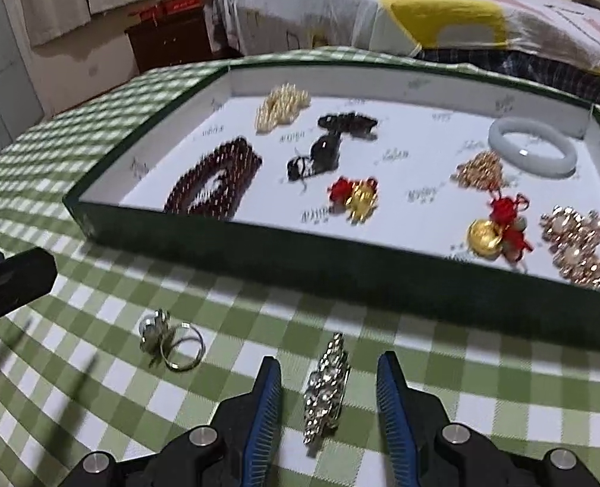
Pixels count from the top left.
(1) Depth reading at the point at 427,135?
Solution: 24.0 cm
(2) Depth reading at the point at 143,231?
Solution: 17.4 cm
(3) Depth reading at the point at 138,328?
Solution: 14.3 cm
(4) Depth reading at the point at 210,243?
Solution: 15.9 cm
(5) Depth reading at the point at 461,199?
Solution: 18.8 cm
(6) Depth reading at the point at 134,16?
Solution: 169.0 cm
